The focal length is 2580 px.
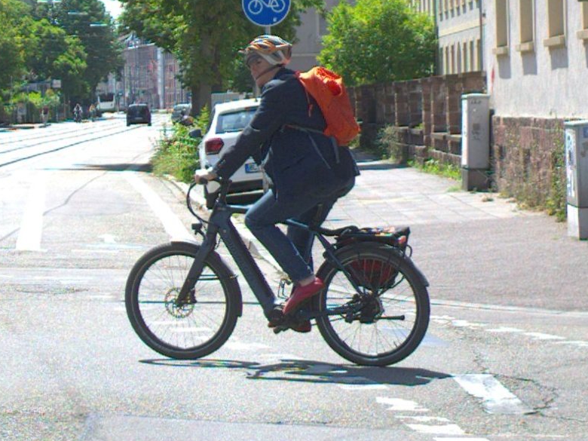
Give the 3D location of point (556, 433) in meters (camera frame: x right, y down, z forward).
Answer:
(1.24, 1.00, 12.27)

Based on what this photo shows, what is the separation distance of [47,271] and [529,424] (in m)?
10.8

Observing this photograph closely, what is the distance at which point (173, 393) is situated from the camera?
1345 centimetres

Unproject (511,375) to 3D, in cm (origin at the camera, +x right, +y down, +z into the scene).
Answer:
(120, 85, 1437)

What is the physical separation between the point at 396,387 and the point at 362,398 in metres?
0.39

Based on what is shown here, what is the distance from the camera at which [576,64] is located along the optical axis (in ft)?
93.3

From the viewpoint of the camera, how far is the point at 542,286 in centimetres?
2102

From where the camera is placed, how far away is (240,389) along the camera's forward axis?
44.9ft

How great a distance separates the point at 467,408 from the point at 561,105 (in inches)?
671

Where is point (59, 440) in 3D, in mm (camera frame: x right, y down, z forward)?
(-1052, 980, 11573)

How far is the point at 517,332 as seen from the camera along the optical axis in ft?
56.0

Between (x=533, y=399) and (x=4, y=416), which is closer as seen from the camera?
(x=4, y=416)

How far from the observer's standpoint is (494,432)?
12280mm

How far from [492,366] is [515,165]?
792 inches

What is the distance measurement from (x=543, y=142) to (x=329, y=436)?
20099mm

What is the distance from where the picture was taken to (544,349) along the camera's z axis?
15.7 m

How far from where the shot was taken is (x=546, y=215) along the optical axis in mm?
28322

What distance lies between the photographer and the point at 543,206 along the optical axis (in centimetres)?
2982

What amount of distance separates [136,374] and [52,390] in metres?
1.05
